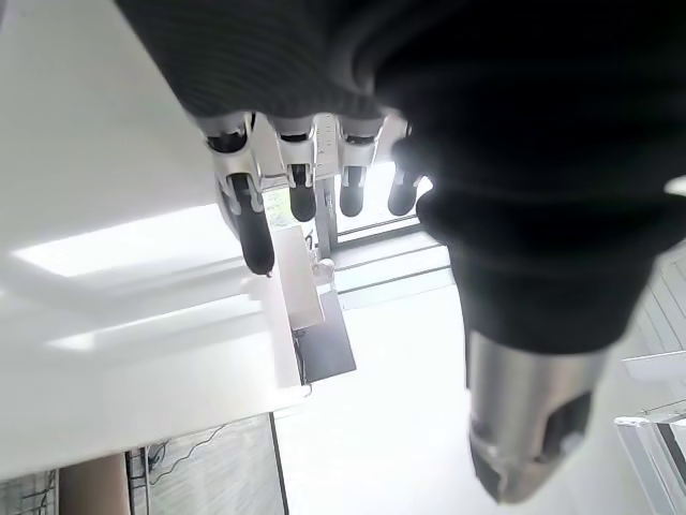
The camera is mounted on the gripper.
depth to point (495, 356)	65 millimeters
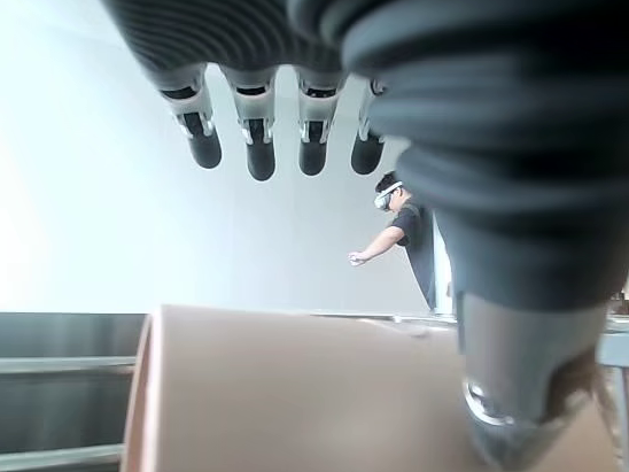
depth to point (238, 348)	97 millimeters
